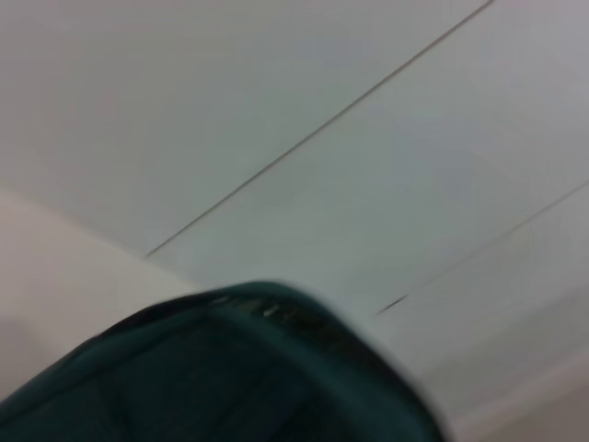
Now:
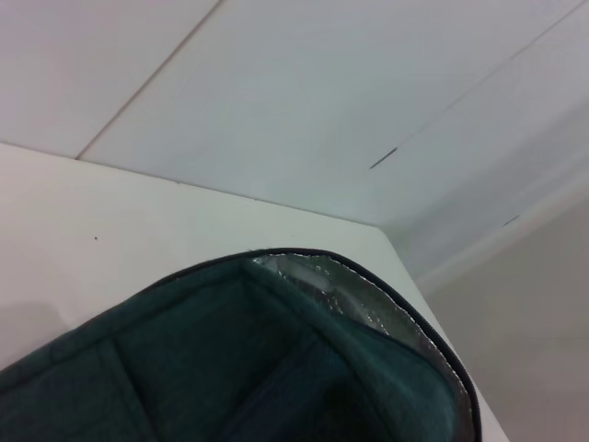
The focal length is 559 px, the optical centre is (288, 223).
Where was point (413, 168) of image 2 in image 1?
[393, 339]
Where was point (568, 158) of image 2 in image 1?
[528, 355]
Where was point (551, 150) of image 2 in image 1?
[513, 343]
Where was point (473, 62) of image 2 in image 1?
[448, 246]
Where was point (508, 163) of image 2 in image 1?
[475, 349]
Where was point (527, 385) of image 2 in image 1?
out of view
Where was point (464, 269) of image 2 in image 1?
out of view
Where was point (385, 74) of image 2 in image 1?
[378, 244]
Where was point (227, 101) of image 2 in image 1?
[254, 245]
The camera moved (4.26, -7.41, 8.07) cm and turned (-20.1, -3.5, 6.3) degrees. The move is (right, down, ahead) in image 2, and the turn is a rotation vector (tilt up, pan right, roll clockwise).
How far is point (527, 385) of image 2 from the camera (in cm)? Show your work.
In image 1: out of view, so can't triangulate
Depth ~ 149.6 cm
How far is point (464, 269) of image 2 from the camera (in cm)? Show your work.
In image 1: out of view, so can't triangulate
Depth ~ 149.1 cm
